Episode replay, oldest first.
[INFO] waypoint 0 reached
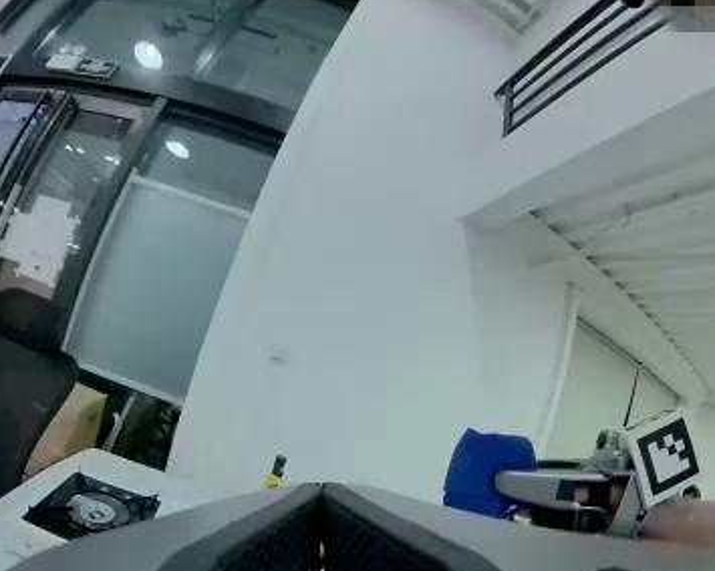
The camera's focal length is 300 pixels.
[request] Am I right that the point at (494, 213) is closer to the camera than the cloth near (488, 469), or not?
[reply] No
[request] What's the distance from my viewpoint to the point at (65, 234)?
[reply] Around 1.4m
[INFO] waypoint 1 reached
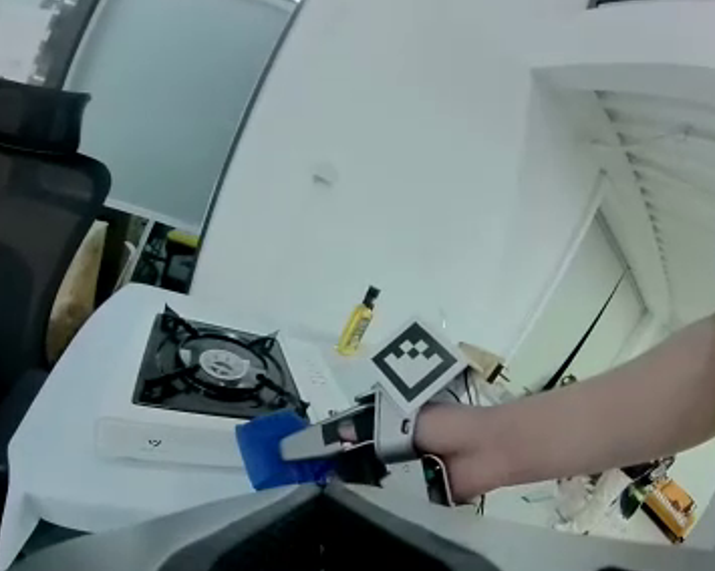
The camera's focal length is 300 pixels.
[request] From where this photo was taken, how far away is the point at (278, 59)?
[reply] Around 1.1m
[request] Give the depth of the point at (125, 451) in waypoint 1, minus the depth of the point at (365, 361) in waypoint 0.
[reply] -1.3m
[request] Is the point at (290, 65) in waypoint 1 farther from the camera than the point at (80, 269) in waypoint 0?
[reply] No
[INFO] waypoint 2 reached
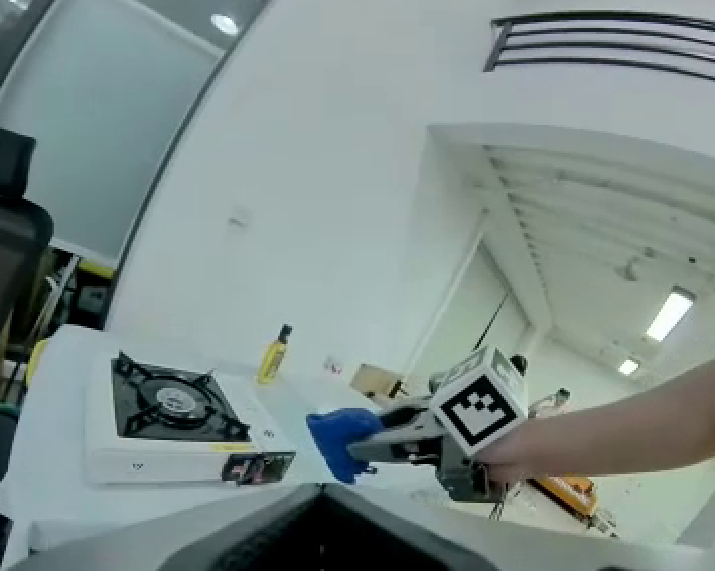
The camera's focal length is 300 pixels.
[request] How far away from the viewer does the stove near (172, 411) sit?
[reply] Around 0.4m
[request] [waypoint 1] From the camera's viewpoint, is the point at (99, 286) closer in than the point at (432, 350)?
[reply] No
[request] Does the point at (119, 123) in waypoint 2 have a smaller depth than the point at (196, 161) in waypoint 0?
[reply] Yes
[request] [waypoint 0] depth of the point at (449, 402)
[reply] Around 1.7m
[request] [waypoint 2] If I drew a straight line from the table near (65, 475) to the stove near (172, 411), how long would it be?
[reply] Around 0.2m
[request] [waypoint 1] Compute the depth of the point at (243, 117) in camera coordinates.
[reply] Around 1.3m
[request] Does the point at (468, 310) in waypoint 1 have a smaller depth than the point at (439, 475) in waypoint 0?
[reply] No
